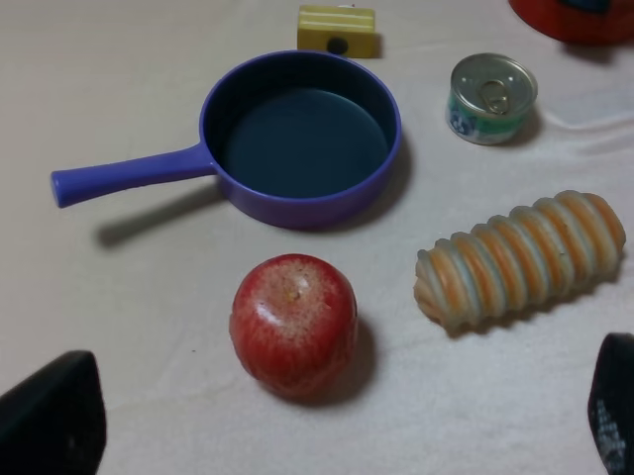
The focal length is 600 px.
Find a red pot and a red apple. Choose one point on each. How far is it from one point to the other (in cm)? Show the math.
Red pot: pixel (584, 22), depth ≈ 51.6 cm
Red apple: pixel (293, 316), depth ≈ 31.9 cm
Offset in the image plane ≈ 32.8 cm
Depth offset = 51.6 - 31.9 = 19.7 cm
Total distance = √(offset in the image plane² + depth offset²) = √(32.8² + 19.7²) = 38.3 cm
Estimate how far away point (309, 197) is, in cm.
44.2
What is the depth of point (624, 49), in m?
0.539
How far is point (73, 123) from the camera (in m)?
0.478
